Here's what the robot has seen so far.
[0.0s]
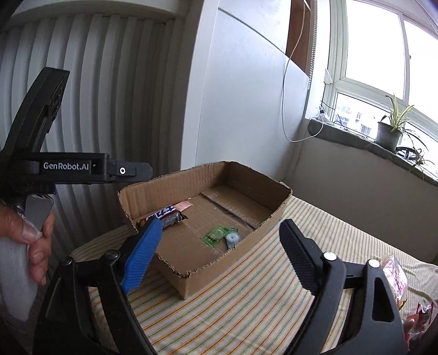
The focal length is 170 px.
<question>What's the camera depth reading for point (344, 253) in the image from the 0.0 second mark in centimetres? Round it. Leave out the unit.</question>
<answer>24</answer>
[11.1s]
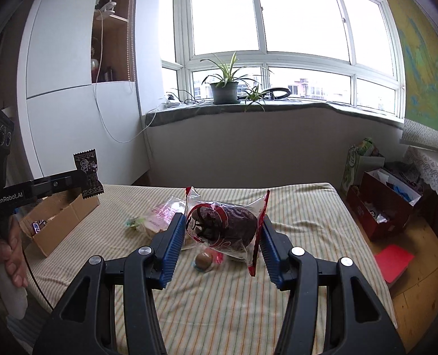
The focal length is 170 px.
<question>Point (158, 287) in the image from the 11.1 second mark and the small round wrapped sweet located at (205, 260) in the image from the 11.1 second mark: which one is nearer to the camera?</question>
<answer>point (158, 287) in the image from the 11.1 second mark</answer>
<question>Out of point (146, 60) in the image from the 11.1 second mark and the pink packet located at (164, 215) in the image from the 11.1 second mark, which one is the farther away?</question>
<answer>point (146, 60) in the image from the 11.1 second mark</answer>
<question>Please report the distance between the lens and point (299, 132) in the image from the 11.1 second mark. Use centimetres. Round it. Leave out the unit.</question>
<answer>73</answer>
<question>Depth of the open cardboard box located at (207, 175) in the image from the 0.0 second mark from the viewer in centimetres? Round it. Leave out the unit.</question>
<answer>36</answer>
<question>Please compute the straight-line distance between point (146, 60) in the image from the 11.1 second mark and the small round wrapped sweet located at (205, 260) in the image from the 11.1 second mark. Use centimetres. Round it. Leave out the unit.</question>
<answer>105</answer>
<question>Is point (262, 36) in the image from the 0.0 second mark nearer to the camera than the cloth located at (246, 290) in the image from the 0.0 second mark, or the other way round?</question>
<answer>cloth located at (246, 290) in the image from the 0.0 second mark</answer>
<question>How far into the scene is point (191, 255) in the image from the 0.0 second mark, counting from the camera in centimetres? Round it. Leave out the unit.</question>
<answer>22</answer>
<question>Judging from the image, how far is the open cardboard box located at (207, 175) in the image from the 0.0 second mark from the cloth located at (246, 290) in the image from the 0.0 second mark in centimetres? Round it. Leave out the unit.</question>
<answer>24</answer>
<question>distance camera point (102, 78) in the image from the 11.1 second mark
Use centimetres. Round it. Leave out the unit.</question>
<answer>67</answer>
